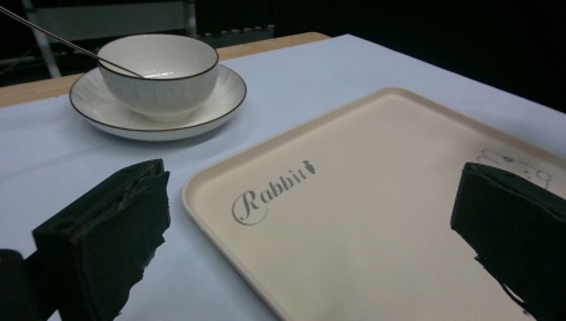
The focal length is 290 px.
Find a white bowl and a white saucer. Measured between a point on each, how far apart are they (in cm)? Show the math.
White bowl: at (174, 60), depth: about 33.3 cm
White saucer: at (99, 107), depth: about 30.8 cm
Gap in the image plane: about 9.2 cm
Depth gap = 33.3 - 30.8 = 2.5 cm
Distance = sqrt(gap in the image plane^2 + depth gap^2) = sqrt(9.2^2 + 2.5^2) = 9.5 cm
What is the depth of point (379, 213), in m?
0.255
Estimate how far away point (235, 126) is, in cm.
33.4
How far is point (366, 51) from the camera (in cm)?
61.1
